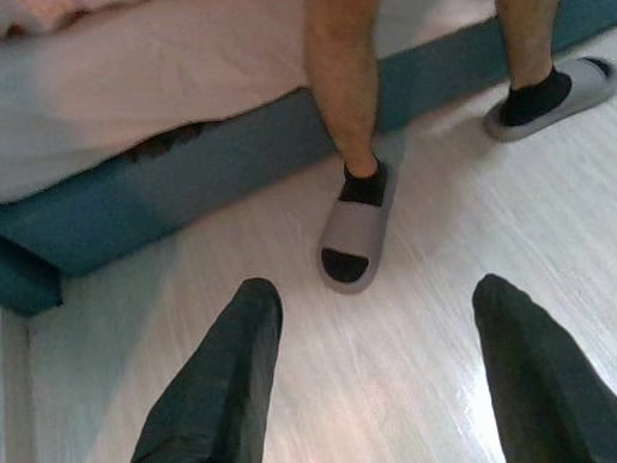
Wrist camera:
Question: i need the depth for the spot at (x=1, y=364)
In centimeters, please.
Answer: 80.5 cm

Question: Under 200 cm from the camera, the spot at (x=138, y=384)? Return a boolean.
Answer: true

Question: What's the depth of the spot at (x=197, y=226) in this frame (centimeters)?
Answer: 92.5 cm

